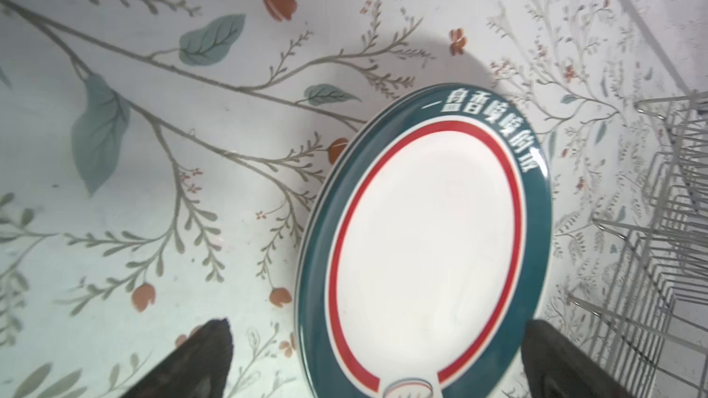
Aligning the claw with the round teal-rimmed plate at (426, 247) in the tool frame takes 0.035 m right and 0.055 m down.
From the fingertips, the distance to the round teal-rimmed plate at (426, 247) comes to 0.119 m.
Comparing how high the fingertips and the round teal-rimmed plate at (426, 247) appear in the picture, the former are lower.
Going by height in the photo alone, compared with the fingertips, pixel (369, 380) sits lower.
